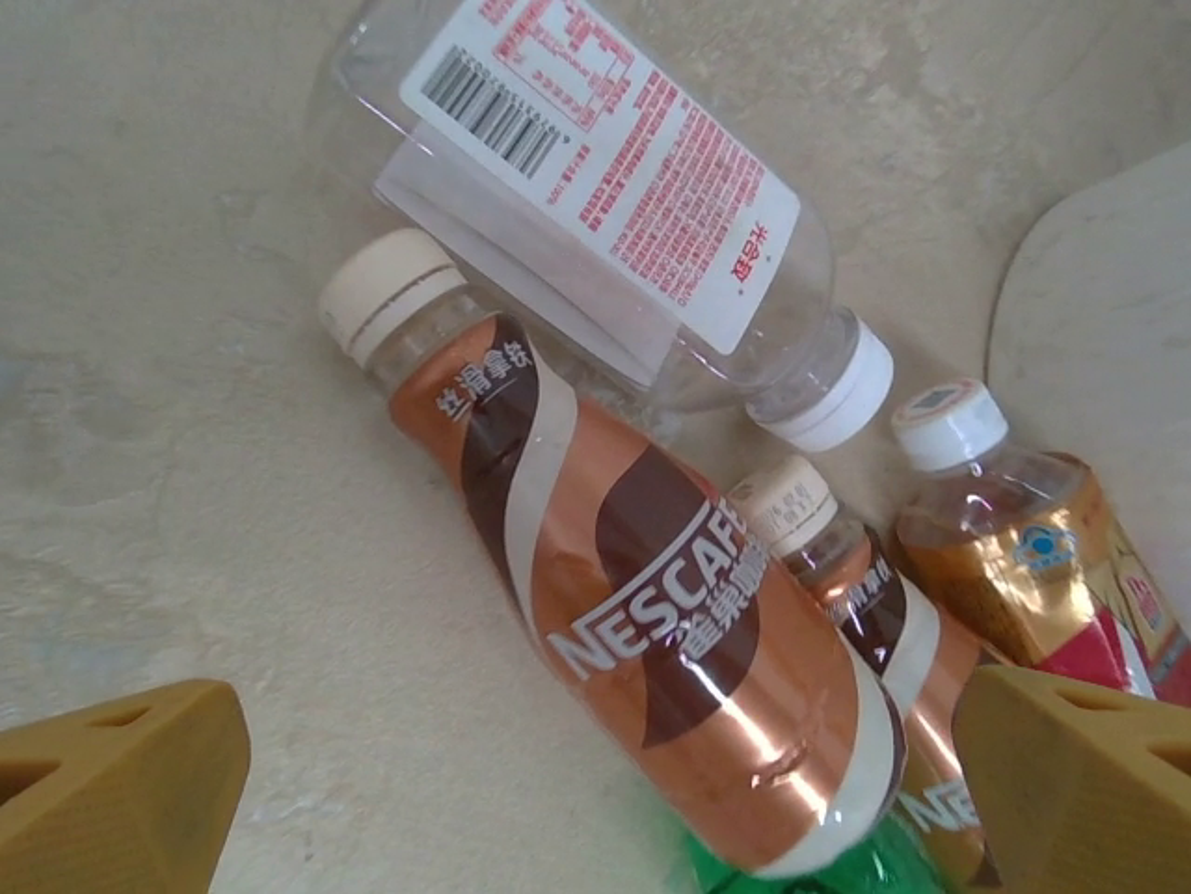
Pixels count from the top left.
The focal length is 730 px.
The estimate for the length of the white cap at pixel (402, 270) is 3 centimeters.
A ruler laid along the brown-labelled bottle at pixel (646, 595) would read about 16 centimeters.
From the viewpoint of this photo, the white cap at pixel (402, 270) is 15 centimeters away.
To grasp the white cap at pixel (402, 270), the gripper must open about 2 centimeters.
Measured across, the brown-labelled bottle at pixel (646, 595) comes to 5 centimeters.
